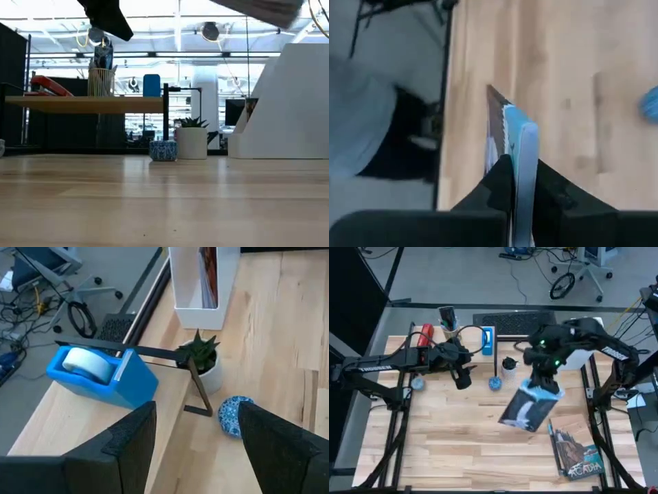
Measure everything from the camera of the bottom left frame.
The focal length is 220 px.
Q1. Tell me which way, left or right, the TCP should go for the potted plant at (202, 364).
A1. Hmm, right.

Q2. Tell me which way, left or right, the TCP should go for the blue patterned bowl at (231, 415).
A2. Hmm, right.

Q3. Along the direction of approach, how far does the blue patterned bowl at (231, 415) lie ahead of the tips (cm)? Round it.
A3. About 19 centimetres.

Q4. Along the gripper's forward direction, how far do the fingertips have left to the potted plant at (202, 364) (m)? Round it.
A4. That'd be 0.23 metres.

